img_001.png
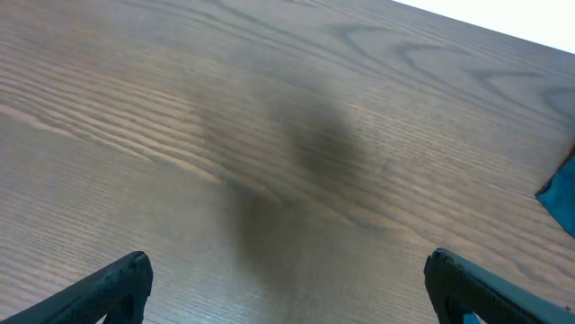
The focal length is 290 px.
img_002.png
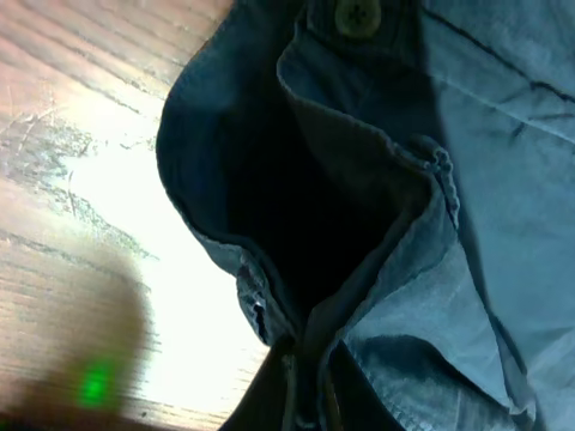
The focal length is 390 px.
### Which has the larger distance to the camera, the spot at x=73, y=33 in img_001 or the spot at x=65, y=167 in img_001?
The spot at x=73, y=33 in img_001 is more distant.

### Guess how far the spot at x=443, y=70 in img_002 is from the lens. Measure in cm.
The camera is 16.8 centimeters from the spot at x=443, y=70 in img_002.

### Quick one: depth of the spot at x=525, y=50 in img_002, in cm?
Depth: 16.8 centimeters.

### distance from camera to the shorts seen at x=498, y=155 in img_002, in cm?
Close to 18.9 centimeters.

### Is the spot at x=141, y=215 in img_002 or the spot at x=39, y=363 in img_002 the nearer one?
The spot at x=141, y=215 in img_002 is the nearer one.

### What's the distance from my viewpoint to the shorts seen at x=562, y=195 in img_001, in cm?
It's roughly 32.4 centimeters from the lens.

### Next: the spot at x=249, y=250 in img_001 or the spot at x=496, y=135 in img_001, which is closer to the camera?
It's the spot at x=249, y=250 in img_001.

